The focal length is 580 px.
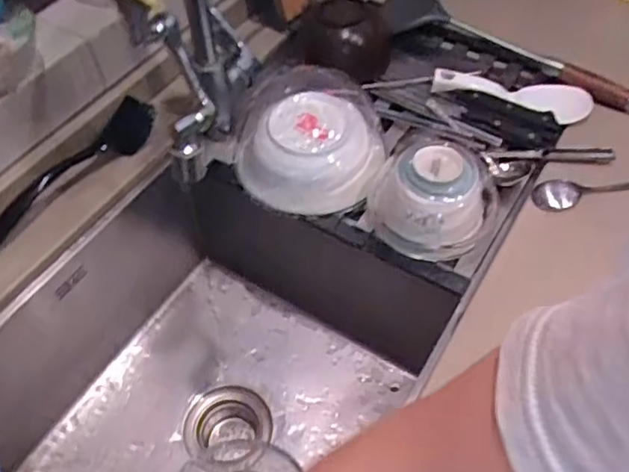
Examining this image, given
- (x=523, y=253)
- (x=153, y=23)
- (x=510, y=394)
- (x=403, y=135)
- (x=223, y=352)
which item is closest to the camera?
(x=510, y=394)

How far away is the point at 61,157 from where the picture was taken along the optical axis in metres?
0.670

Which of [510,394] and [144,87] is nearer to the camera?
[510,394]

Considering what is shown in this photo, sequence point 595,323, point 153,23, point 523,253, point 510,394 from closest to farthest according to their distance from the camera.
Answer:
point 595,323 < point 510,394 < point 153,23 < point 523,253

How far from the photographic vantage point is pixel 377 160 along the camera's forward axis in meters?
0.646

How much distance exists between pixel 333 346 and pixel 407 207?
28.7 centimetres

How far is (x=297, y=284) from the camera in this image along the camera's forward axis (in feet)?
2.534

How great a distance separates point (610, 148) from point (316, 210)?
1.140 ft

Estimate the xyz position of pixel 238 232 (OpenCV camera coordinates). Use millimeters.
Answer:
(-98, -4, 750)

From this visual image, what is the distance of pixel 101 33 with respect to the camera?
0.646 m

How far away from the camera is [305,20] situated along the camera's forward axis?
29.91 inches

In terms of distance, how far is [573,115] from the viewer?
685 mm

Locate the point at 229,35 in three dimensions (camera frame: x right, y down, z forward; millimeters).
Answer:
(-103, -244, 708)

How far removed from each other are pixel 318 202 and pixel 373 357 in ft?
0.834

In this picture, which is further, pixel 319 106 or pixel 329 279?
pixel 329 279

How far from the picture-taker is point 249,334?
0.811 meters

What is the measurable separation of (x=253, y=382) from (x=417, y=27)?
494 millimetres

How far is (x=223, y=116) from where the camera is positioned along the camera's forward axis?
2.336 ft

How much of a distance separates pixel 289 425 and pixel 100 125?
436 mm

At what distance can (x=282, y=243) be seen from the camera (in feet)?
2.319

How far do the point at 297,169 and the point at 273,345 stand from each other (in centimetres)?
28.2

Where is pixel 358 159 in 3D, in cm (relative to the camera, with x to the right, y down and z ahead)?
(5.0, -8.6, 65.1)

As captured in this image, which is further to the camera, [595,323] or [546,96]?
[546,96]
